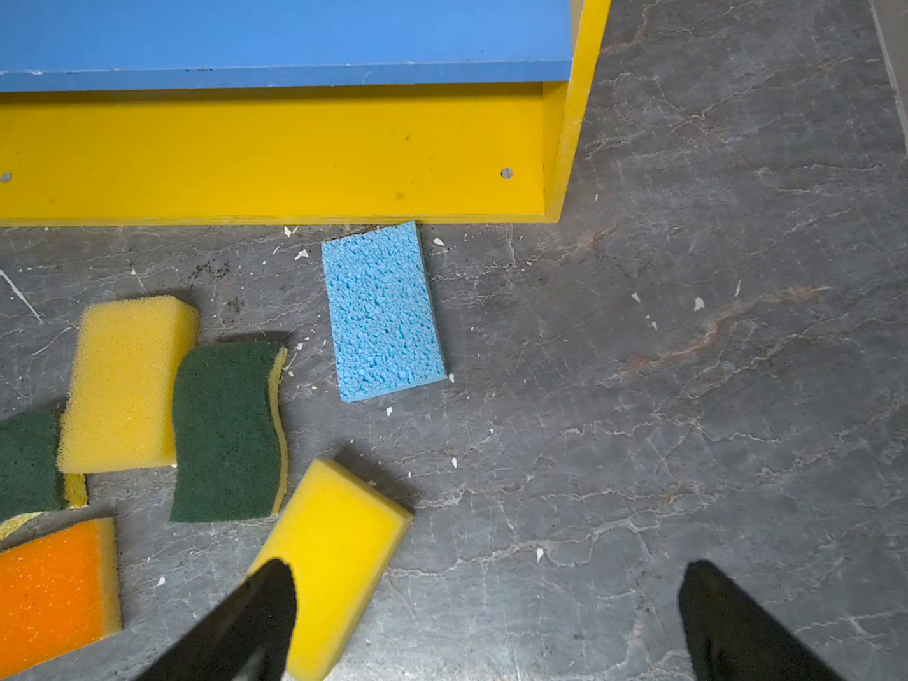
**Identify which of the plain yellow rectangular foam sponge at (339, 529) and the light blue sponge at (386, 340) is farther from the gripper's fingertips.**
The light blue sponge

**In the camera view, which way is the plain yellow rectangular foam sponge at (339, 529) from the blue board at (25, 21): left or right?**
Right

**quick one: in the image, would the blue board at (25, 21) go down or up to get to the plain yellow rectangular foam sponge at (339, 529)?**
Down

